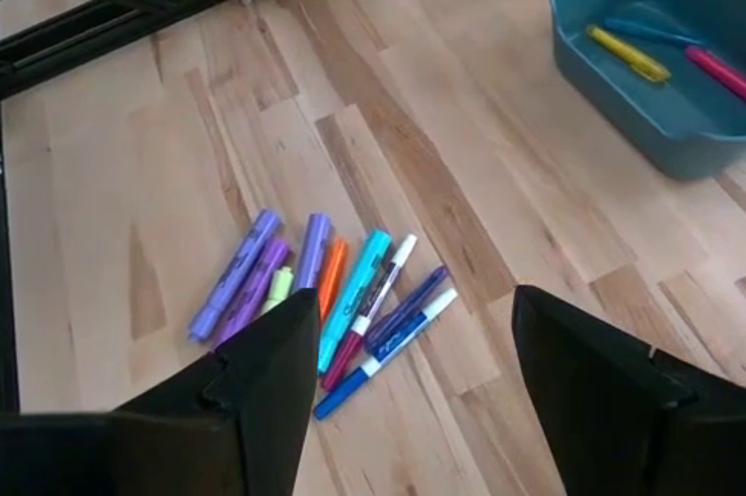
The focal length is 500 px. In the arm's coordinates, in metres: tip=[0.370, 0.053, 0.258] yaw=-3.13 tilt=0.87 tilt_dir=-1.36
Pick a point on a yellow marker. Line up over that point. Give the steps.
Yellow marker: pixel (630, 51)
Going straight down, the gripper lands at: (479, 425)
Offset right in the image ≈ 0.164 m
Offset up in the image ≈ 0.306 m
Image right, in the arm's axes = (cos(yaw), sin(yaw)) = (cos(-3.13), sin(-3.13)) = (-1.000, -0.012)
Image up, in the arm's axes = (-sin(yaw), cos(yaw)) = (0.012, -1.000)
Move = offset right · image right + offset up · image up = 0.164 · (-1.000, -0.012) + 0.306 · (0.012, -1.000) = (-0.160, -0.308) m
New position = tip + move = (0.370, 0.053) + (-0.160, -0.308) = (0.210, -0.255) m
Distance to move = √((-0.160)² + (-0.308)²) = 0.347 m
Lined up before the move (within 0.02 m)? 0.347 ≥ 0.02, so no
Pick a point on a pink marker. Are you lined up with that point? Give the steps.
Pink marker: pixel (734, 81)
Going straight down, the gripper lands at: (479, 425)
Offset right in the image ≈ 0.238 m
Offset up in the image ≈ 0.262 m
Image right, in the arm's axes = (cos(yaw), sin(yaw)) = (cos(-3.13), sin(-3.13)) = (-1.000, -0.012)
Image up, in the arm's axes = (-sin(yaw), cos(yaw)) = (0.012, -1.000)
Move = offset right · image right + offset up · image up = 0.238 · (-1.000, -0.012) + 0.262 · (0.012, -1.000) = (-0.235, -0.265) m
New position = tip + move = (0.370, 0.053) + (-0.235, -0.265) = (0.135, -0.212) m
Distance to move = √((-0.235)² + (-0.265)²) = 0.354 m
Lined up (within 0.02 m)? 0.354 ≥ 0.02, so no
